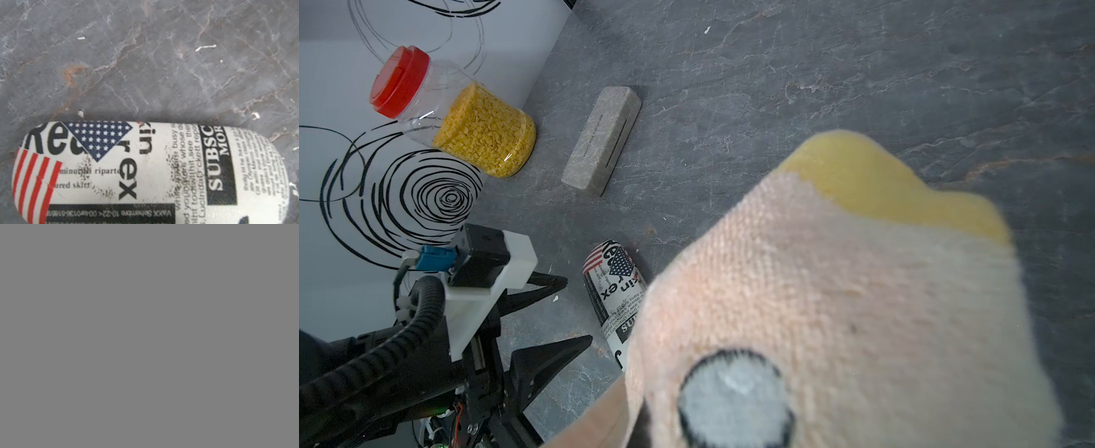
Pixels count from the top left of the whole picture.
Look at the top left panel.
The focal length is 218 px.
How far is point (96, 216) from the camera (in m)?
0.117
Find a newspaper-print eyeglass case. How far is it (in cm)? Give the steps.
Position in the image: (148, 179)
Opposite edges: (12, 171), (289, 185)
Apparent span = √((289 - 12)² + (185 - 171)²) = 277 px
Actual span ≈ 15.7 cm
Depth = focal length · actual span / apparent span = 218 · 15.7 / 277 = 12.4 cm
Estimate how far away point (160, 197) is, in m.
0.116
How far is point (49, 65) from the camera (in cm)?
15.9
